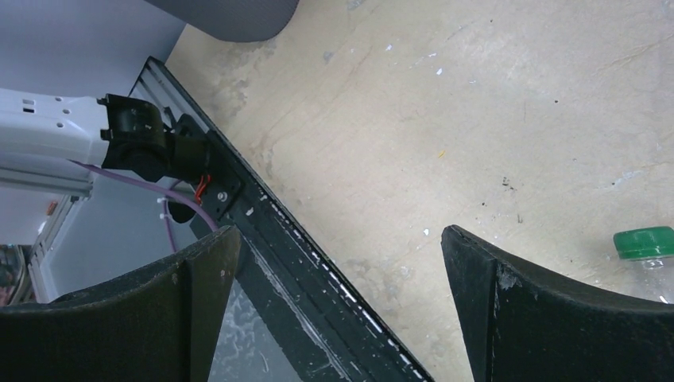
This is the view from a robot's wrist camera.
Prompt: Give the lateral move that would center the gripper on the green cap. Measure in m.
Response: 0.193 meters to the right.

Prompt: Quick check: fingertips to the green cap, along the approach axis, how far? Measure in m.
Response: 0.030 meters or so.

